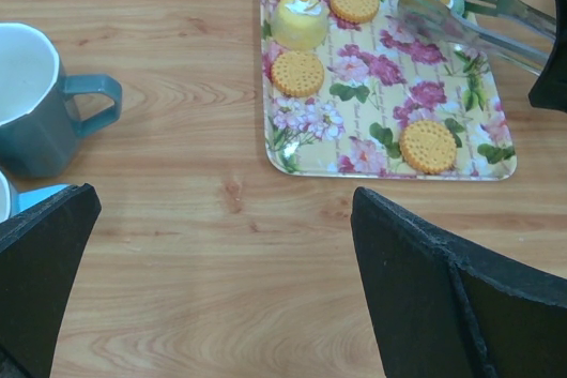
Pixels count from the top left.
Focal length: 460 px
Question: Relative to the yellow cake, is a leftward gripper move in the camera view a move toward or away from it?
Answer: away from

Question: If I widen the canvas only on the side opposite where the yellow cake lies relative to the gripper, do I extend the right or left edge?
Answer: left

